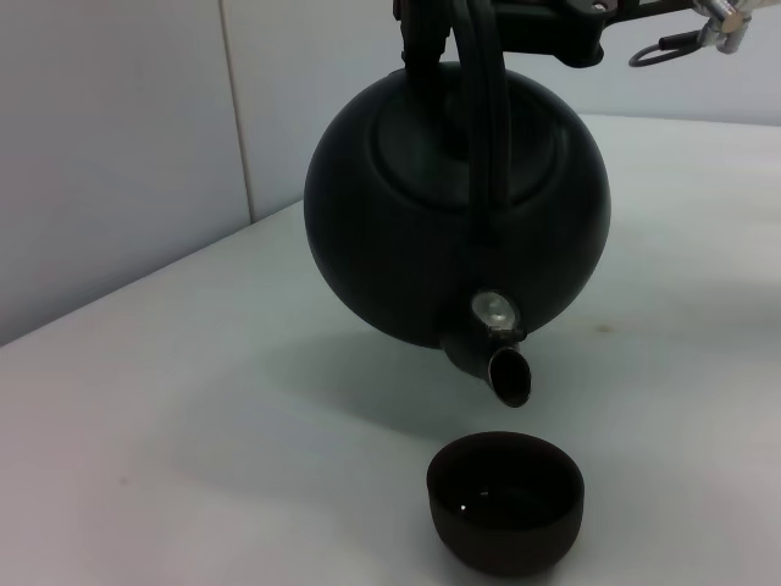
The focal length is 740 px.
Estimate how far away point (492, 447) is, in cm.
26.0
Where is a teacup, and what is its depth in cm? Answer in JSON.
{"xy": [503, 501], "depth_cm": 26.6}
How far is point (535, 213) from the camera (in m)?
0.254
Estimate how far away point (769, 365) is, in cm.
34.4
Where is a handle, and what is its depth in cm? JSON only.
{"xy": [482, 110], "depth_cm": 23.0}
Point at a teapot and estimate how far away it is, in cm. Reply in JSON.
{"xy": [458, 233], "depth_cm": 25.3}
